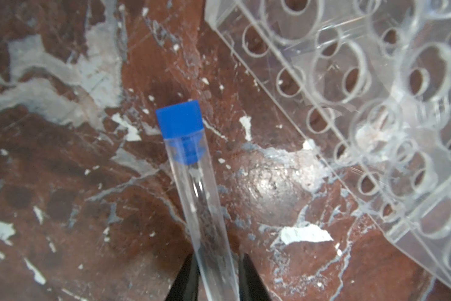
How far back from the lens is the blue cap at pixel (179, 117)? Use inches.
2.9 in
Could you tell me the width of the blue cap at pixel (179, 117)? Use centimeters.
1.5 cm
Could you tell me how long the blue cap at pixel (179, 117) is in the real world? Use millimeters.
23 mm
